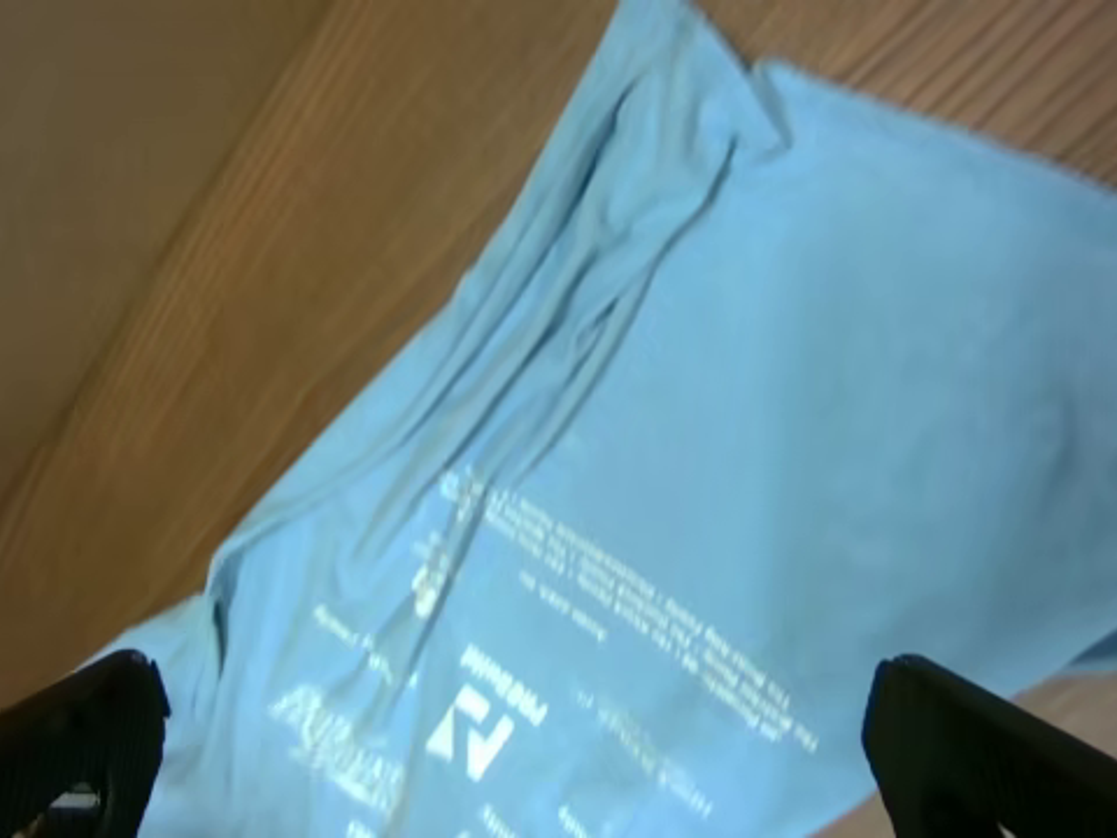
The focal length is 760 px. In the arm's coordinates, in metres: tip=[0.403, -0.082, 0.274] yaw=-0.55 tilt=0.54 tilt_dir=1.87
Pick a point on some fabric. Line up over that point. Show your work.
Fabric: at (813, 417)
Going straight down, the gripper lands at: (768, 448)
Offset right in the image ≈ 0.019 m
Offset up in the image ≈ 0.015 m
Image right, in the arm's axes = (cos(yaw), sin(yaw)) = (cos(-0.55), sin(-0.55)) = (0.853, -0.523)
Image up, in the arm's axes = (-sin(yaw), cos(yaw)) = (0.523, 0.853)
Move = offset right × image right + offset up × image up = 0.019 × (0.853, -0.523) + 0.015 × (0.523, 0.853) = (0.024, 0.003) m
Target = tip + move = (0.403, -0.082) + (0.024, 0.003) = (0.427, -0.079) m
Length of the move = √(0.024² + 0.003²) = 0.024 m
Lined up before the move (within 0.02 m)? 0.024 ≥ 0.02, so no
